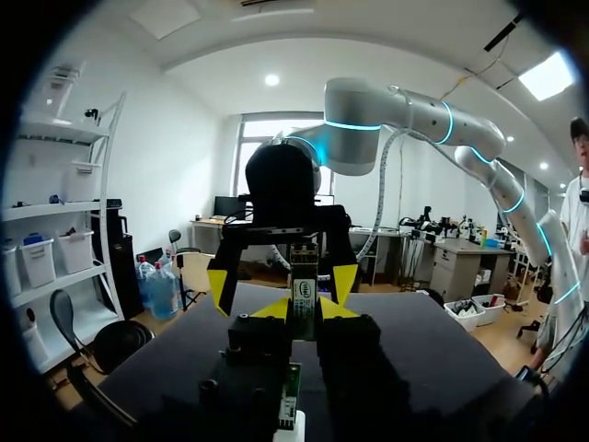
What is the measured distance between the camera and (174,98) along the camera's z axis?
167.7cm

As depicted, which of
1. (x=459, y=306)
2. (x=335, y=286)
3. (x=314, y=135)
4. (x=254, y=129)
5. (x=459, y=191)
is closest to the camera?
(x=335, y=286)

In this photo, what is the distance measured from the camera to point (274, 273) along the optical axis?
9.516 feet

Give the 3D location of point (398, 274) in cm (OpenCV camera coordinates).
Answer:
(130.6, 68.5, 239.1)

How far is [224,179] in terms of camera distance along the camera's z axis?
3.142 meters

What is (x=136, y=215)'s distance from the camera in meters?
1.512

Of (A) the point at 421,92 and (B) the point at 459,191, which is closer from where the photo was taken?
(A) the point at 421,92

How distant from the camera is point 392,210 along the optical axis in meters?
2.728

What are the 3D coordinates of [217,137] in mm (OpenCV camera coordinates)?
(-1499, -1531, 2904)

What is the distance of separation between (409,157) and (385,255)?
1.587m

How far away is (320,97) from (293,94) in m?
0.390

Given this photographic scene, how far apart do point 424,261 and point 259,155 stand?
2.309m

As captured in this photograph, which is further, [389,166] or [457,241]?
[389,166]

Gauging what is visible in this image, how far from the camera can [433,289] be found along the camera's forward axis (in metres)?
1.621

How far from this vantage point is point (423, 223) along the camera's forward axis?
1.748 meters

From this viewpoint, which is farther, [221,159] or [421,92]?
[221,159]

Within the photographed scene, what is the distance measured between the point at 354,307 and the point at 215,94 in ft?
9.993

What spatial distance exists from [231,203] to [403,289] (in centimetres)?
288.2

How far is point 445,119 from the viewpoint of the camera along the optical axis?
0.250 m

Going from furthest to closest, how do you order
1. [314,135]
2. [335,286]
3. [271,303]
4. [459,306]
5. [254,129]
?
[254,129] → [459,306] → [271,303] → [314,135] → [335,286]

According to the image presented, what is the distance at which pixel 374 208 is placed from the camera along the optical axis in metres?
2.777

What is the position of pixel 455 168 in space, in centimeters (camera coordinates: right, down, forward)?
(251.0, -93.2, 238.1)

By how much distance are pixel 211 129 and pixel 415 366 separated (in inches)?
138.33
